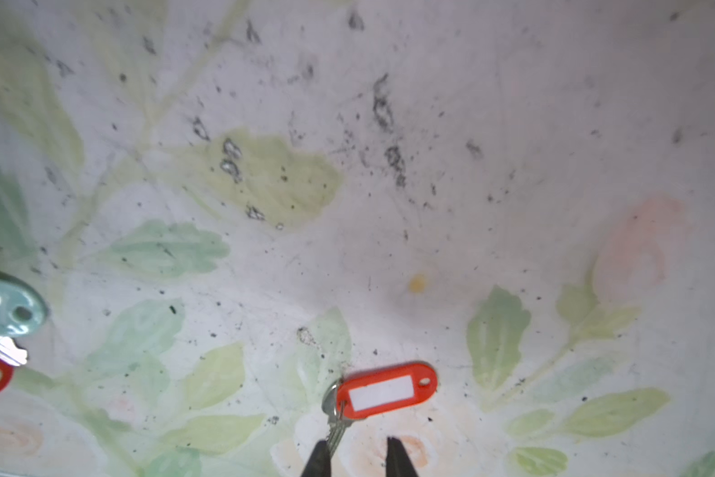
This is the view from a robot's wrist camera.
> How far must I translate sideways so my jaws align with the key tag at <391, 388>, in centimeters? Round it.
From here, 2 cm right.
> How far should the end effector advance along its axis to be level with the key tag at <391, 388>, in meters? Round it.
Still 0.05 m.
